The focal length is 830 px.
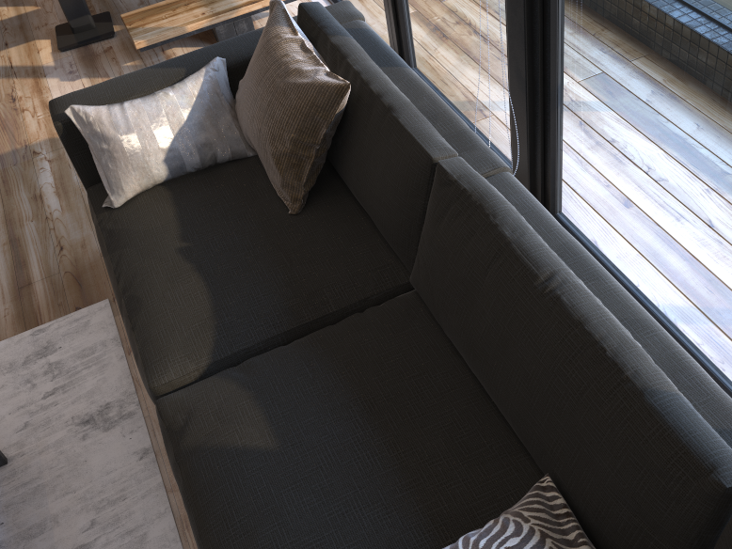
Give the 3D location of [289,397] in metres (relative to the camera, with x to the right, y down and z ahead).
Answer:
(-0.17, 0.27, 1.86)

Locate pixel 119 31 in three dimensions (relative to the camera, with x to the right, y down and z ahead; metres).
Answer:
(-1.18, -1.17, 4.05)

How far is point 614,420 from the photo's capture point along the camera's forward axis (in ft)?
4.56

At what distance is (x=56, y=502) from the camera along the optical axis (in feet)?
7.24

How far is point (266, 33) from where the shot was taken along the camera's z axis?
2361mm

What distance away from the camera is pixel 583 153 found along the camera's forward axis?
231 cm

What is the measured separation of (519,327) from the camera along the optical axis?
5.24ft

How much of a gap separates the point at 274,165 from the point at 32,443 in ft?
3.33

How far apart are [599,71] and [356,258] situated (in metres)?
0.78

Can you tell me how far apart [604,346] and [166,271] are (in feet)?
4.01

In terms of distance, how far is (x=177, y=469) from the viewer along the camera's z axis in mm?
1830

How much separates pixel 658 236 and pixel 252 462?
1159 mm

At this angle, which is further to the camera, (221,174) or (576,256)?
(221,174)

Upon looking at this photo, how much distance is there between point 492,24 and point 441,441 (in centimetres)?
139

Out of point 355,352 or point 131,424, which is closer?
point 355,352

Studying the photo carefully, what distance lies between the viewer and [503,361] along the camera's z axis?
1.65m

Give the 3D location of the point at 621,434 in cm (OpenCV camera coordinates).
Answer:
(43, 27, 137)

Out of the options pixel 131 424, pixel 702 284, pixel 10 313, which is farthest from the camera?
pixel 10 313

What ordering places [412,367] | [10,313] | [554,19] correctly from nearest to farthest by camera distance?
[412,367]
[554,19]
[10,313]

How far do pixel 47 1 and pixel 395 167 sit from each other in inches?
125

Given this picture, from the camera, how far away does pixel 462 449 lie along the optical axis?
170 cm

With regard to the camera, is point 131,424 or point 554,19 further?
point 131,424

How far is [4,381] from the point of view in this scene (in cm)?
254
